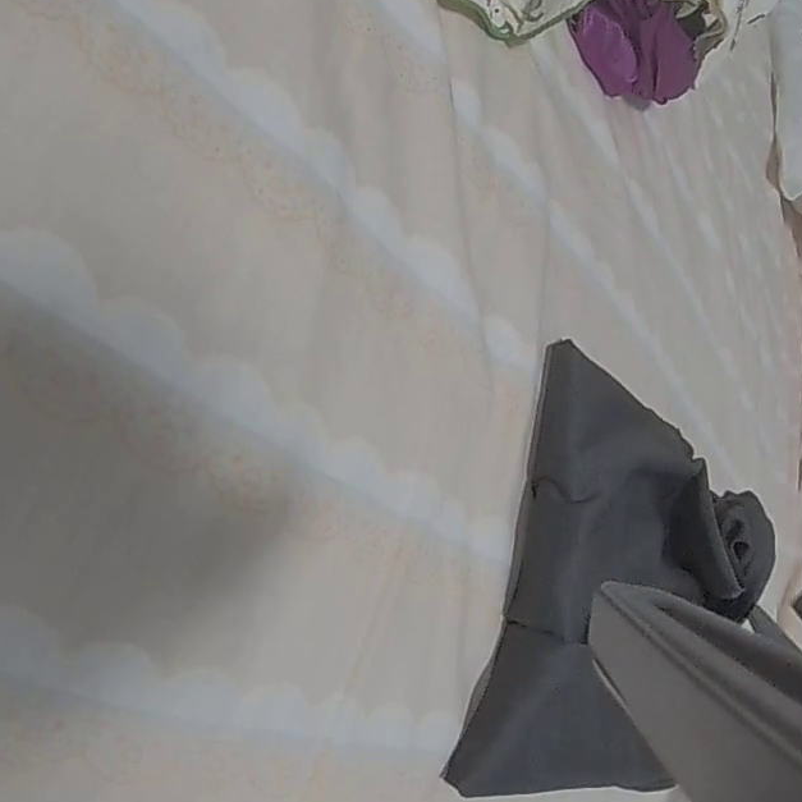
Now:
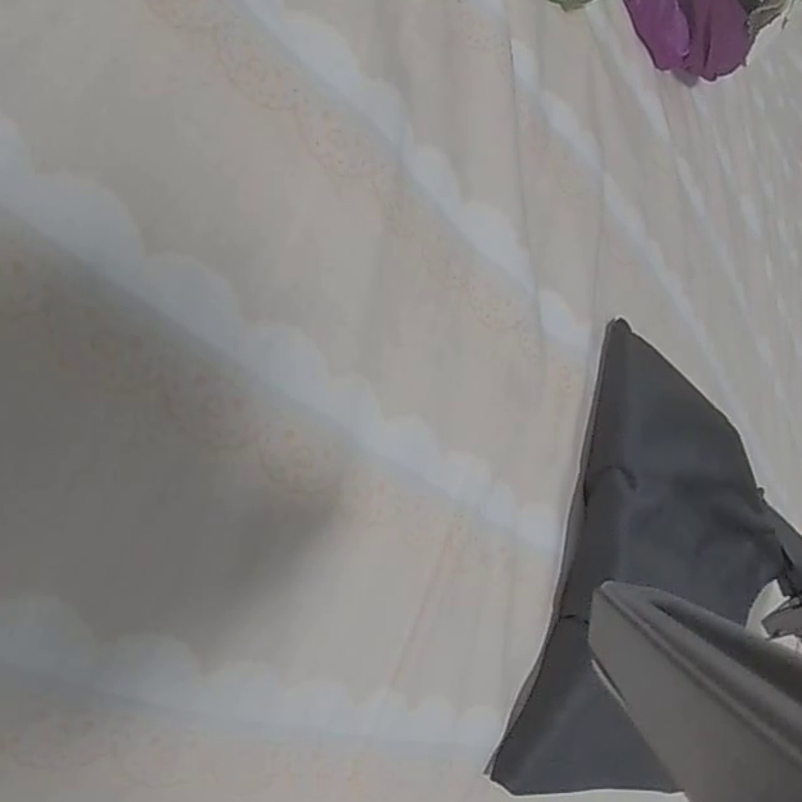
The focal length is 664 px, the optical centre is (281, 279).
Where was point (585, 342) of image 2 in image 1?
[530, 363]
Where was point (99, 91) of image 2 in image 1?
[55, 154]
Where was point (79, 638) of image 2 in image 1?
[48, 645]
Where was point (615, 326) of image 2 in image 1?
[559, 348]
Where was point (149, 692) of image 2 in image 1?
[113, 694]
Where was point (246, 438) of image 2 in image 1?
[197, 462]
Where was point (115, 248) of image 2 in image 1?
[73, 295]
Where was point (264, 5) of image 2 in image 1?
[208, 65]
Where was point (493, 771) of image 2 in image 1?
[448, 774]
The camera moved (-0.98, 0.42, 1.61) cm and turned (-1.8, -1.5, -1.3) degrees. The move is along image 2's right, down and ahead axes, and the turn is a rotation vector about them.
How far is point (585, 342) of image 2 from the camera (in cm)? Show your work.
In image 1: (530, 363)
Lens distortion: too large to triangulate
Depth ≈ 26.4 cm
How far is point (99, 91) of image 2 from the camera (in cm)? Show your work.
In image 1: (55, 154)
Lens distortion: too large to triangulate
Depth ≈ 13.3 cm
